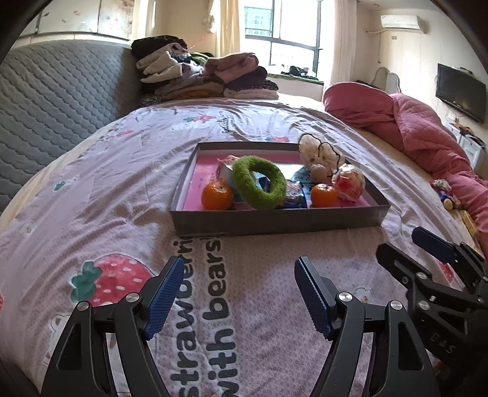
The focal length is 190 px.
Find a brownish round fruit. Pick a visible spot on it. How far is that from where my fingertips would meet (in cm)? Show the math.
Where the fingertips would meet: at (240, 258), depth ≈ 13.1 cm
Brownish round fruit: at (217, 194), depth ≈ 22.3 cm
Ahead = object depth - fingertip depth = 22.3 - 13.1 = 9.2 cm
Right of the fingertips ≈ -2.8 cm
Down from the fingertips ≈ -5.2 cm
Total distance = sqrt(ahead^2 + right^2 + down^2) = sqrt(9.2^2 + (-2.8)^2 + (-5.2)^2) = 10.9 cm
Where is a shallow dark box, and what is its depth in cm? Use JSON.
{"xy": [192, 223], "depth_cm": 20.4}
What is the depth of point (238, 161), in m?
0.21
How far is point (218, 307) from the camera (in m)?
0.14
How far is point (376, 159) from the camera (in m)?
0.43
